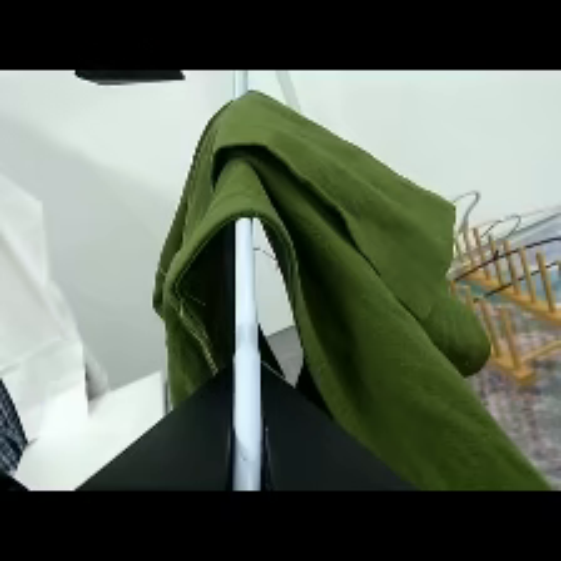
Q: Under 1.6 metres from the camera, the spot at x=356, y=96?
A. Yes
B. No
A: A
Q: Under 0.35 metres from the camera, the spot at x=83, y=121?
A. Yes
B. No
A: B
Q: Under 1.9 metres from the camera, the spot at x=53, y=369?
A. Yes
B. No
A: A
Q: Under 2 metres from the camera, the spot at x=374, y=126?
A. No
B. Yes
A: B
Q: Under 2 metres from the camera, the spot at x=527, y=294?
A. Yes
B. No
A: A
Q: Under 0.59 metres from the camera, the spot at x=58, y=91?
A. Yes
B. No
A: B
